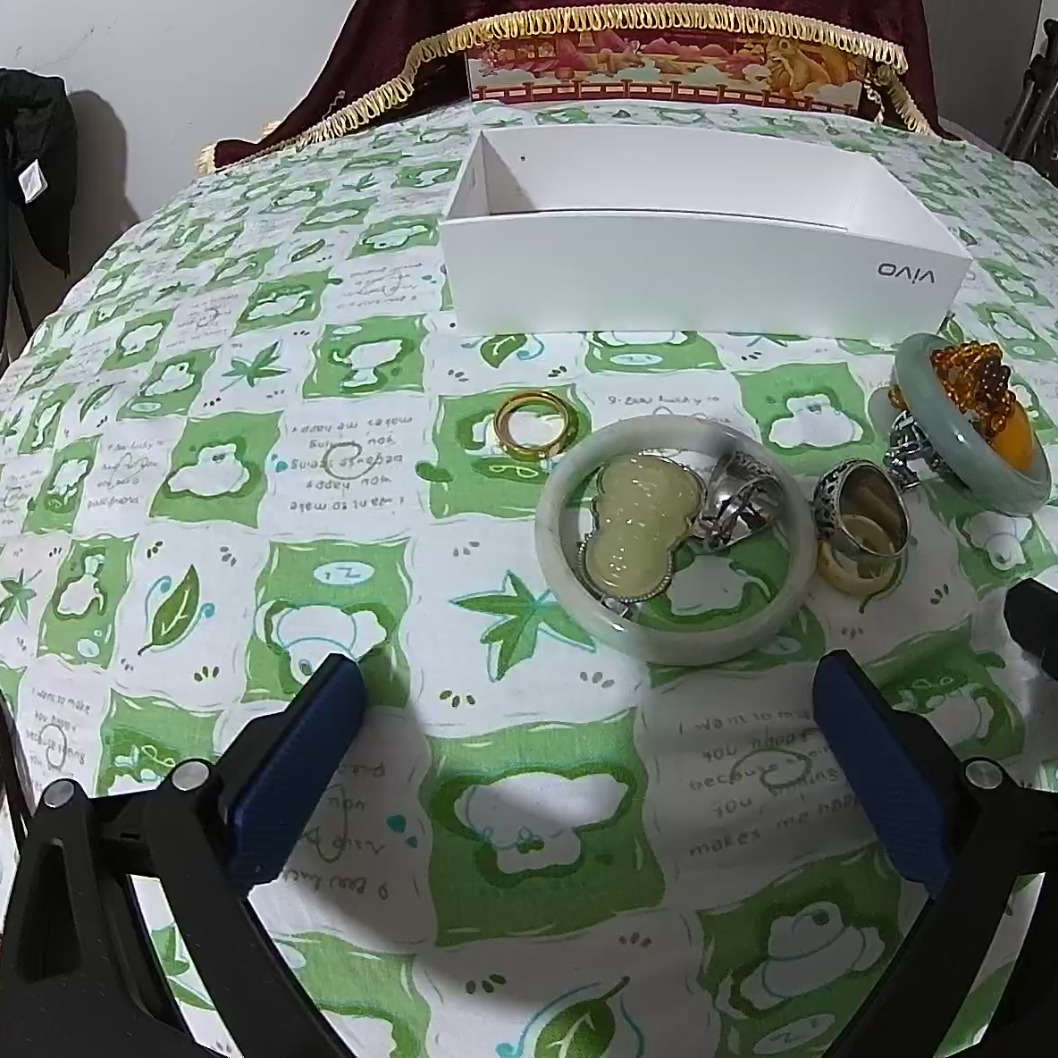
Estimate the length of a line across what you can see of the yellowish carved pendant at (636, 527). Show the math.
True span ≈ 2.3 cm
Endpoints: (594, 516), (683, 540)
Apparent span = √((683 - 594)² + (540 - 516)²) = 92 px
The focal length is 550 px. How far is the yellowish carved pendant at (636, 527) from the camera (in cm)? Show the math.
Depth = focal length × true span / apparent span = 550 × 2.3 / 92 = 13.8 cm
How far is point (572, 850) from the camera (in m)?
0.091
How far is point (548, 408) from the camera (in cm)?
15.9
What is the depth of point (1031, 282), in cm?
23.2
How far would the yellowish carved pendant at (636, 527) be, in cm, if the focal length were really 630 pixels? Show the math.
Depth = focal length × true span / apparent span = 630 × 2.3 / 92 = 15.8 cm
